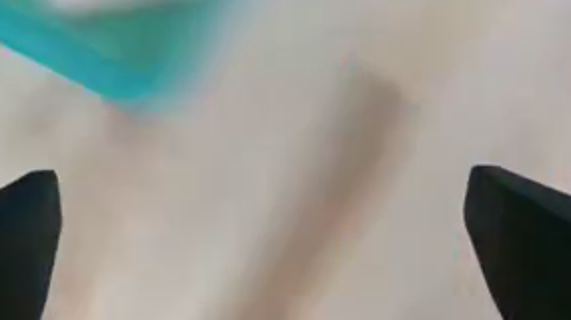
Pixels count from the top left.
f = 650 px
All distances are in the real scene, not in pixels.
The distance separating the spot at pixel 157,91 and the spot at pixel 261,35 is roughly 6 cm.
The range from the camera to the spot at pixel 91,207 is 28 cm.
In this photo, of the spot at pixel 157,91 and the spot at pixel 505,155, the one closer to the camera is the spot at pixel 157,91.
In this image, the depth of the spot at pixel 199,155 is roughly 29 cm.
The spot at pixel 261,35 is at a depth of 28 cm.
